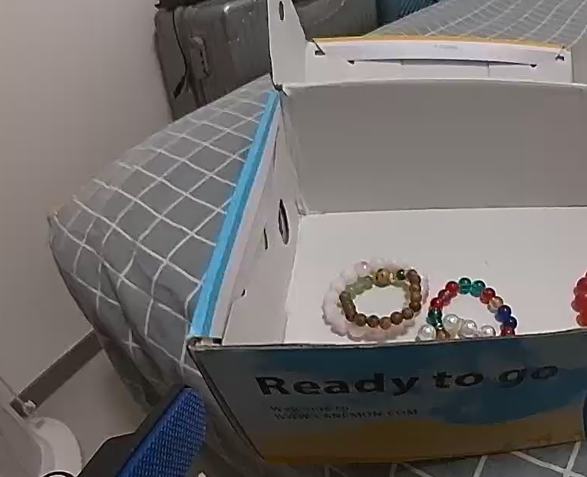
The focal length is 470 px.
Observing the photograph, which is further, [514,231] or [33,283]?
[33,283]

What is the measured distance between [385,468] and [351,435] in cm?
6.3

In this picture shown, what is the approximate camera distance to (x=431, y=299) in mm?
306

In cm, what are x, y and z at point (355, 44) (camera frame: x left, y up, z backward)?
(-6.8, 24.1, -54.7)

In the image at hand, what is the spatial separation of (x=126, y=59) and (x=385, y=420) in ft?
3.034

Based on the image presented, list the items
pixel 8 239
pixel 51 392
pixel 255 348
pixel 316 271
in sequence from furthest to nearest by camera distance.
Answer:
pixel 51 392
pixel 8 239
pixel 316 271
pixel 255 348

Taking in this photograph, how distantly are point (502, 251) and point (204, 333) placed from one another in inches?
10.13

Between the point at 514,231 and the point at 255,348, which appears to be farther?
the point at 514,231

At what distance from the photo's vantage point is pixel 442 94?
328mm

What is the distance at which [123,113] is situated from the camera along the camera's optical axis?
942 mm

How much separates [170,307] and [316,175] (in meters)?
0.161

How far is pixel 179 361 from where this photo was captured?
0.362 metres

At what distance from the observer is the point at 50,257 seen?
0.929 m

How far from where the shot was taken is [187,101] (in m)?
0.928

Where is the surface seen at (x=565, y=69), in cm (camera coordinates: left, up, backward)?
(-33.9, 22.6, -50.6)

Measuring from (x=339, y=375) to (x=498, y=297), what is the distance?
0.564ft

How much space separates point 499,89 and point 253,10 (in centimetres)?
58.7

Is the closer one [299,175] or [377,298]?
[377,298]

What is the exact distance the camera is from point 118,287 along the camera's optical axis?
0.421 meters

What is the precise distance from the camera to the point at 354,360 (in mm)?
168

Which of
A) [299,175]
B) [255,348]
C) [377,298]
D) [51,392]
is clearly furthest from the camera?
[51,392]

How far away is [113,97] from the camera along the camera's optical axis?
2.997 feet

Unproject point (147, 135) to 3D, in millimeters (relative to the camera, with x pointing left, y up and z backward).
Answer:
(331, 227, -1003)
